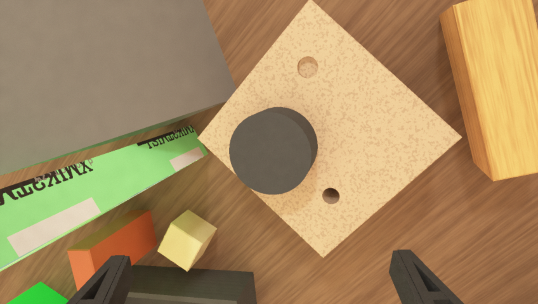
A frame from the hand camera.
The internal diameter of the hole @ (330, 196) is 0.9 cm.
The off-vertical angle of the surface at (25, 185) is 0 deg.
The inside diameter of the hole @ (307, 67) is 1.0 cm.
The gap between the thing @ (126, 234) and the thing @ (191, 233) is 1.8 cm.
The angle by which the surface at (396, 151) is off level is 0 deg.
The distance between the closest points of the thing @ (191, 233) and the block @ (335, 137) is 8.1 cm.
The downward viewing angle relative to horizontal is 70 deg.
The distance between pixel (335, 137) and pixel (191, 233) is 14.4 cm.
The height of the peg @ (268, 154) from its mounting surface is 2.0 cm.
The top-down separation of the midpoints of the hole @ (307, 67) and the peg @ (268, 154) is 4.0 cm.
